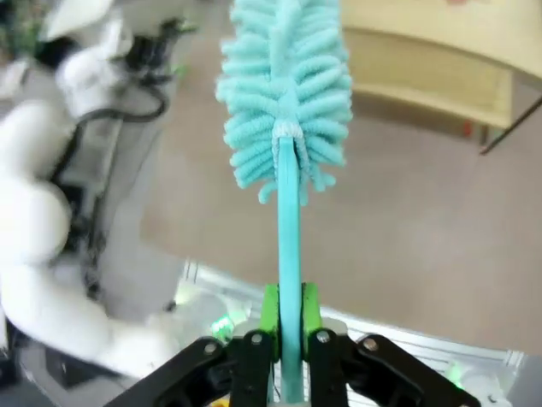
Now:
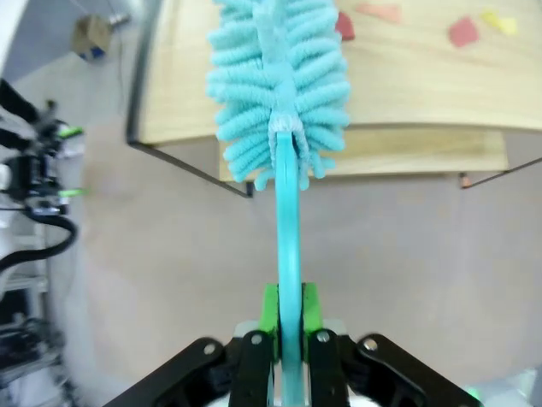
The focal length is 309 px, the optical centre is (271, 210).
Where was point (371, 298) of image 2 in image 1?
[383, 221]
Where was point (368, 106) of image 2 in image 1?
[376, 25]
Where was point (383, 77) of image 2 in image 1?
[390, 13]
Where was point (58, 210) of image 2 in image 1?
[157, 87]
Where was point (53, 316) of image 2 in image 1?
[102, 220]
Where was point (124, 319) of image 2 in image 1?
[177, 196]
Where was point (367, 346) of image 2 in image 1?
on the gripper
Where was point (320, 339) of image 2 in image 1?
on the gripper
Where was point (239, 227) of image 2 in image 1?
hidden
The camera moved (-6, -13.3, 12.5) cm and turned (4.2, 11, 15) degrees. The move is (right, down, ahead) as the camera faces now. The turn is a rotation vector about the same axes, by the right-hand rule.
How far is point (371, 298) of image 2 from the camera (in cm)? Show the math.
Same point in image 1: (383, 221)
Lens distortion: too large to triangulate
Depth ≈ 51.1 cm
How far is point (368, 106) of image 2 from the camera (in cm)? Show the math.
Same point in image 1: (376, 25)
Lens distortion: too large to triangulate
Depth ≈ 19.6 cm
